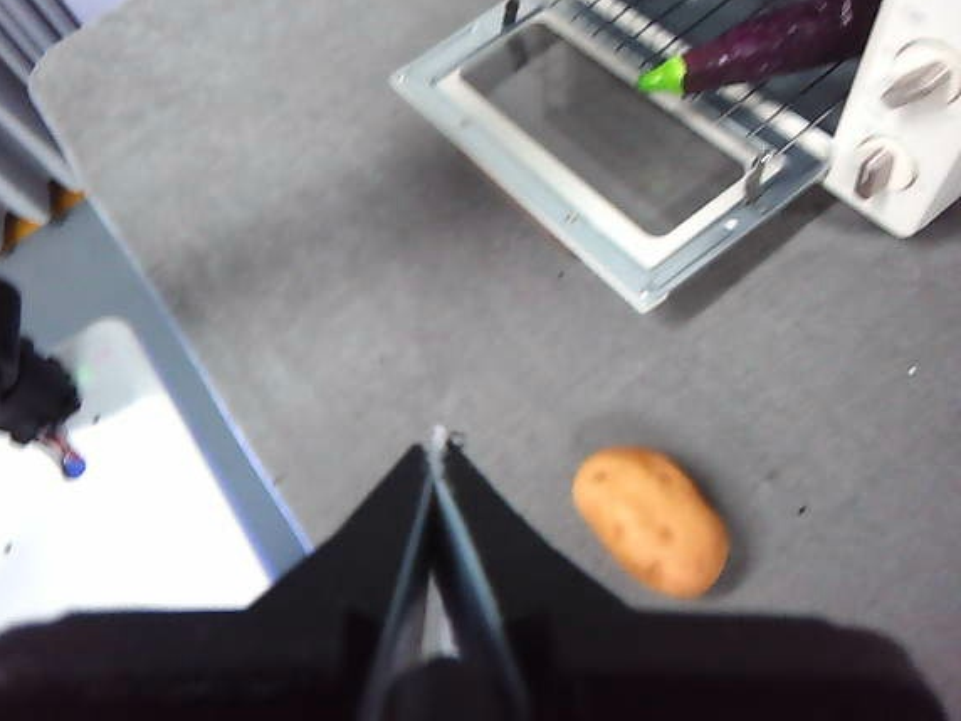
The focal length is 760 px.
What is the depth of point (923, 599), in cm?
41.3
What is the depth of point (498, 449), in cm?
49.7
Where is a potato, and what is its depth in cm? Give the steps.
Position in the image: (652, 521)
Edges: (612, 554), (695, 483)
Size in pixels = √((695 - 612)² + (554 - 483)²) = 109 px
Actual size ≈ 6.0 cm
Depth = focal length × actual size / size in pixels = 760 × 6.0 / 109 = 41.8 cm
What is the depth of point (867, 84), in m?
0.420
